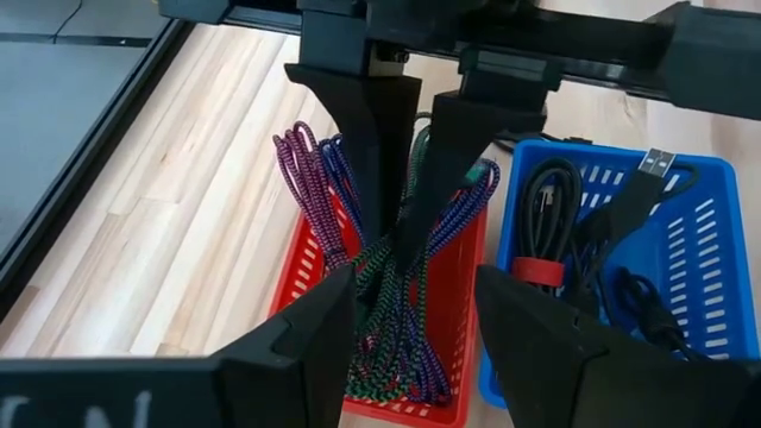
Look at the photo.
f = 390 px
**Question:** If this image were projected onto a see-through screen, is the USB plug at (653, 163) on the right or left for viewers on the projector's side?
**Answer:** right

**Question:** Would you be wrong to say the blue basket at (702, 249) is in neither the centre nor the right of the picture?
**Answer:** yes

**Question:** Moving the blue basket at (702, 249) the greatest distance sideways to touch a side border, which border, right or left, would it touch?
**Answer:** left

